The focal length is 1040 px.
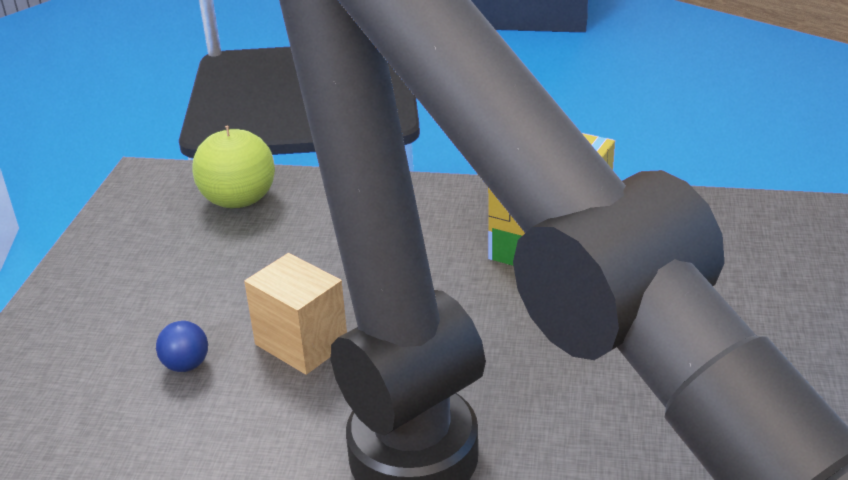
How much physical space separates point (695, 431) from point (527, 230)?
123 mm

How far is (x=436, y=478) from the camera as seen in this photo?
67.9 centimetres

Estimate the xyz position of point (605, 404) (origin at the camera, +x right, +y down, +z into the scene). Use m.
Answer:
(0.134, 0.121, 0.766)

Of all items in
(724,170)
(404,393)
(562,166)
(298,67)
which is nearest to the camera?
(562,166)

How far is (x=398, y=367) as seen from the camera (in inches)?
25.02

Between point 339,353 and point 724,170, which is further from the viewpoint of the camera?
point 724,170

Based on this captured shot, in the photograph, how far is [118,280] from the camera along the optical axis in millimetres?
917

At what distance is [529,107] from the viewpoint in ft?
1.632

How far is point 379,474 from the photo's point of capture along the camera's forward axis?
2.232 feet

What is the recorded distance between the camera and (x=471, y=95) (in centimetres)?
50.1

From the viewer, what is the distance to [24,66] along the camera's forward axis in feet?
10.742

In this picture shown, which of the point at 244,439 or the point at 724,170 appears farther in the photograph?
the point at 724,170

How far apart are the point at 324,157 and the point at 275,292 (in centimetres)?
21.4

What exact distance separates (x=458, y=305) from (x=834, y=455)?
290 millimetres

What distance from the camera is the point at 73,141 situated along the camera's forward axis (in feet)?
9.366

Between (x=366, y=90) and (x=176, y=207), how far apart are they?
483mm

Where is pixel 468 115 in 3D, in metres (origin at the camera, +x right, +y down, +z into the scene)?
(0.021, -0.060, 0.502)
